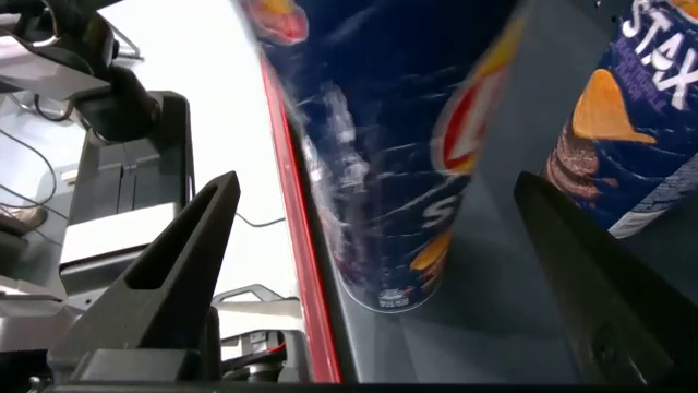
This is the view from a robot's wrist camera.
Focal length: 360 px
lens-to-point (533, 27) distance: 0.346 metres.
point (177, 311) camera range: 0.081 metres.
camera range to point (455, 328): 0.213 metres.
point (657, 35) ↔ point (443, 280) distance: 0.159 metres.
sensor-to-point (452, 76) distance: 0.072 metres.
greater camera distance (point (657, 35), point (443, 280)): Point (443, 280).
